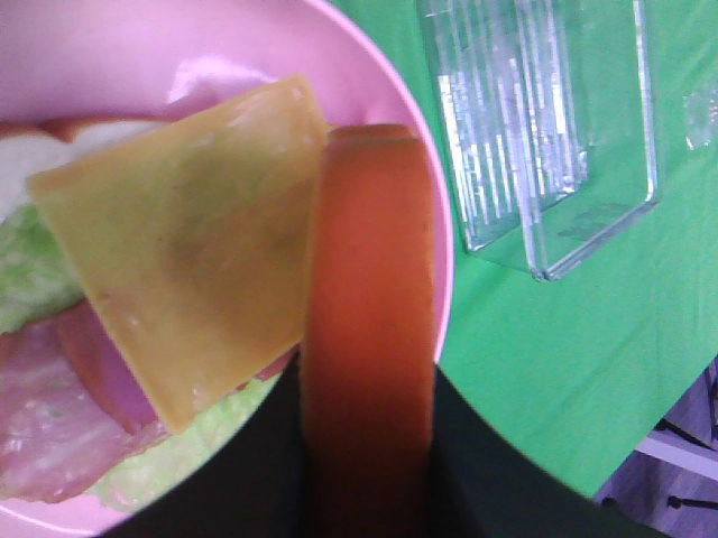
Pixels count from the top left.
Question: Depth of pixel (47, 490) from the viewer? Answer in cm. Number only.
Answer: 15

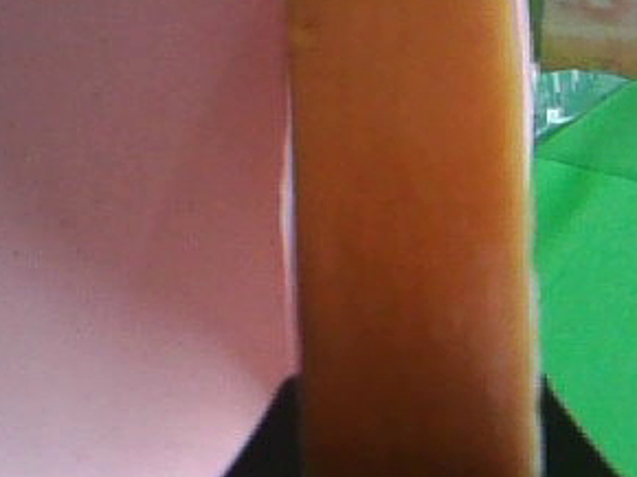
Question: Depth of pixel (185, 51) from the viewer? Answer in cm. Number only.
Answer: 18

